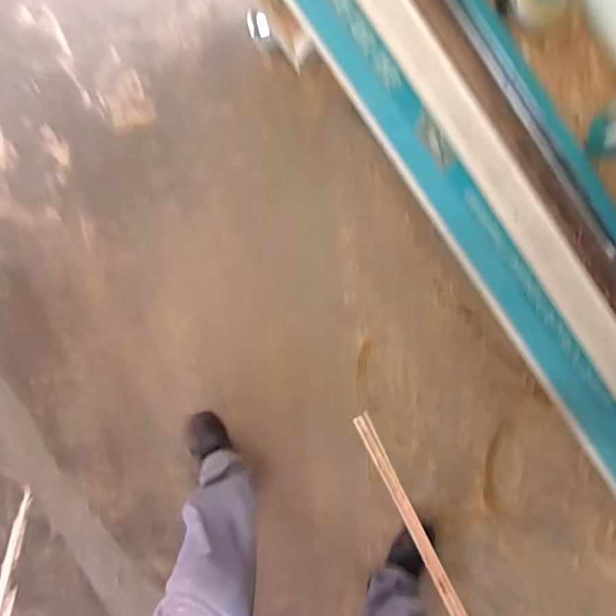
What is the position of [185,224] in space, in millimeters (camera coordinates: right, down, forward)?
(-271, -184, 1201)

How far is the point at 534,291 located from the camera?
777 mm

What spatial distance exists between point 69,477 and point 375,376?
0.740 meters

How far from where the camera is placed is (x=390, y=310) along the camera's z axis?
1190 millimetres

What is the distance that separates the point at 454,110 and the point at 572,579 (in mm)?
1114

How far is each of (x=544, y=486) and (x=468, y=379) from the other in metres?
0.310

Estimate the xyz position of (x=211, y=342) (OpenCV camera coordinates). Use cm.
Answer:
(-21.6, 8.0, 120.7)

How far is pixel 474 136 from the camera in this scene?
0.671 m

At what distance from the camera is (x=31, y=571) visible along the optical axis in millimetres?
1212

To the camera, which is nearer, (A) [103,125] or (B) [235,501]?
(B) [235,501]

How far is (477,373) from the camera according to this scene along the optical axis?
1.184 m

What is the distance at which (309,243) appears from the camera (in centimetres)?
120.1

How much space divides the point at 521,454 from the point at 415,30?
931 millimetres

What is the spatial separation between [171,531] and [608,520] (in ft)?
3.321

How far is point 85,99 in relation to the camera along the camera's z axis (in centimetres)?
118.4

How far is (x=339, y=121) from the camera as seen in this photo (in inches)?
45.44

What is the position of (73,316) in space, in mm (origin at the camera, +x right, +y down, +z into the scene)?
(-516, 22, 1197)

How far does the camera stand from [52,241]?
118.7 cm

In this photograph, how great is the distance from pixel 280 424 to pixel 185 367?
253 mm

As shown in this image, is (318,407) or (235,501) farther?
(318,407)

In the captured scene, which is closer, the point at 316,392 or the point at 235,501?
the point at 235,501
